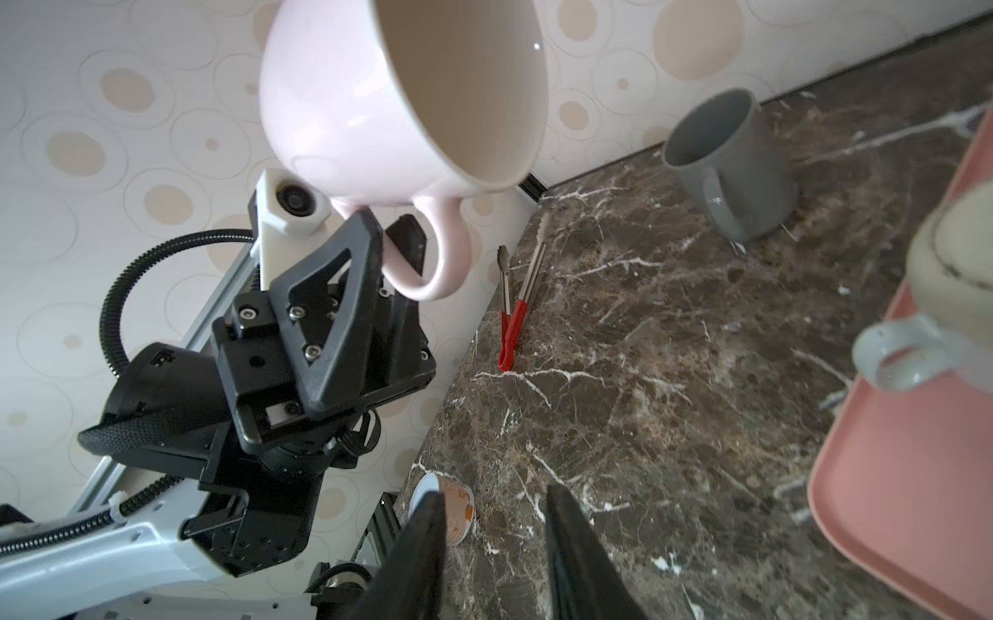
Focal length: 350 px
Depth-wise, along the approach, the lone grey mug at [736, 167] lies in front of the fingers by 25.3 cm.
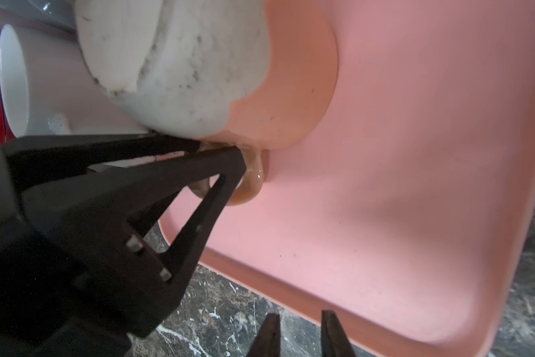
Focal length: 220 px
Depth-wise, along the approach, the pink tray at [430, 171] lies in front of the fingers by 4.6 cm.
